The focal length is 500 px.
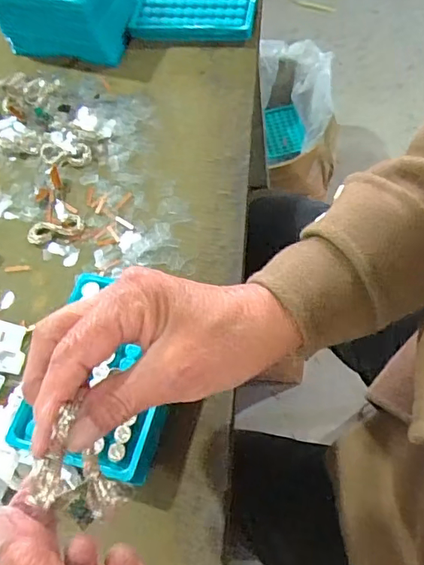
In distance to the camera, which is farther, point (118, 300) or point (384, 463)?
point (384, 463)

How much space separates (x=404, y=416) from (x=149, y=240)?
0.813 feet

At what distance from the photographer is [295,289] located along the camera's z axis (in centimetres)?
25.4

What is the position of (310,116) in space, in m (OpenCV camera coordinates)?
(0.204, -0.344, 1.017)

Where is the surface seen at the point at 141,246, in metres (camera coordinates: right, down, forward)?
(-0.060, -0.031, 0.429)

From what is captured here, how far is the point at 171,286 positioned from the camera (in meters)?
0.239

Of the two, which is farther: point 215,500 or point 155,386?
point 215,500

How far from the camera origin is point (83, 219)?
17.64 inches

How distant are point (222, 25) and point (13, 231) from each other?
299 millimetres

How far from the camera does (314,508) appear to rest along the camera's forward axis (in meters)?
0.533

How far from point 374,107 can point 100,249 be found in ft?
3.917

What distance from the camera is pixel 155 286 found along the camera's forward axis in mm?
235

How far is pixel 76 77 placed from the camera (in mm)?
521

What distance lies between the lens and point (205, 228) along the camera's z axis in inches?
16.92

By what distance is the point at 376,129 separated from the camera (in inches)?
53.38

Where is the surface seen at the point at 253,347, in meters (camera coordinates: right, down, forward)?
(0.020, 0.031, 0.242)

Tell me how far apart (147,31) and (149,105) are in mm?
97

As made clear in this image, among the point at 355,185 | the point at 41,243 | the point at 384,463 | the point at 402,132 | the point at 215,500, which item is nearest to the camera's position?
the point at 355,185

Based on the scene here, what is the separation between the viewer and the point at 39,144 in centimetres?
48.5

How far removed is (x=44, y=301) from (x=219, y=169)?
19.0cm

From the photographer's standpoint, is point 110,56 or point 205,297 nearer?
point 205,297

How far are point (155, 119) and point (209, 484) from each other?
0.333 meters

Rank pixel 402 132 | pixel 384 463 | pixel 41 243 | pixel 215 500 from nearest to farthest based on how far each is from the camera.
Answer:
pixel 215 500 < pixel 384 463 < pixel 41 243 < pixel 402 132
